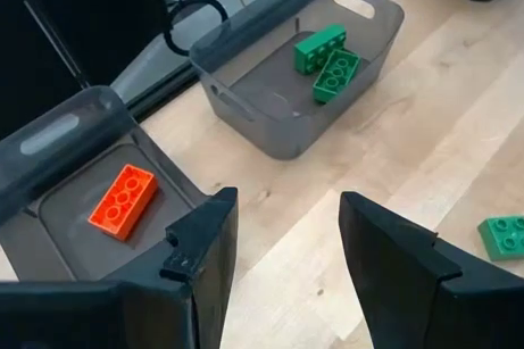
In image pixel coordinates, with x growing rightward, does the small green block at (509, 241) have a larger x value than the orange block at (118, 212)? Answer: yes
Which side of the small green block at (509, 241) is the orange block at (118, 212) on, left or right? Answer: left
